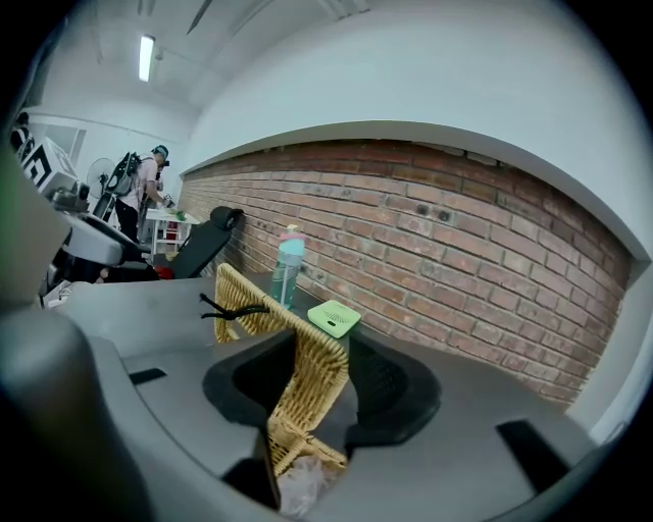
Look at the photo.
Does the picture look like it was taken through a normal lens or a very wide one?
It looks like a very wide fisheye lens, with curved lines and dark corners.
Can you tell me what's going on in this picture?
A fisheye view shows a woven basket, a bottle and a pale green item on a grey surface beside a brick wall, with a person standing at a white table in the background.
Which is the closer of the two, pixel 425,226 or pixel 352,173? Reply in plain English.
For pixel 425,226 versus pixel 352,173, closer to the camera is pixel 425,226.
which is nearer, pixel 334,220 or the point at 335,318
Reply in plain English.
Of pixel 334,220 and the point at 335,318, the lower depth value goes to the point at 335,318.
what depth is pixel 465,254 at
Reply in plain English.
Measured from the camera, pixel 465,254 is 15 inches away.
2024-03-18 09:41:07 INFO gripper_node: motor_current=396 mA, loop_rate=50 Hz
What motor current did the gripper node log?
396 mA
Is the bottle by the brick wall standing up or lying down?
Standing upright
